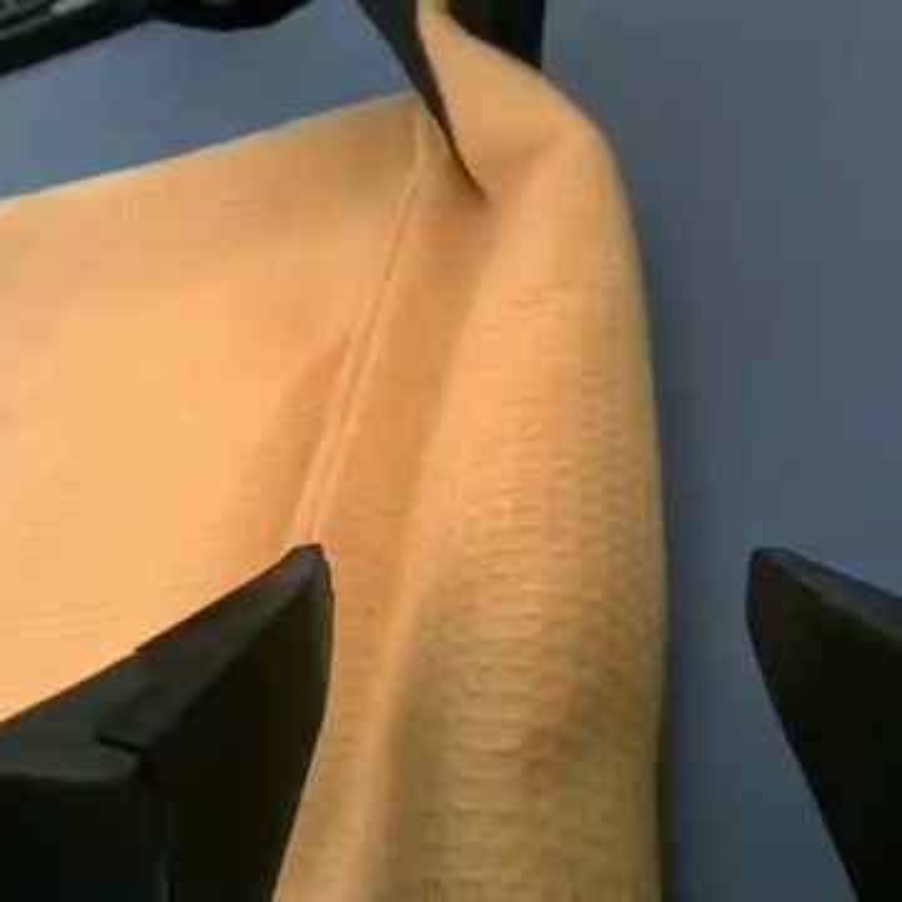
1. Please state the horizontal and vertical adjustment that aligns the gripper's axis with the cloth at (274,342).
Left: 60 mm / up: 13 mm.
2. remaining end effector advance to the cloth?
109 mm.
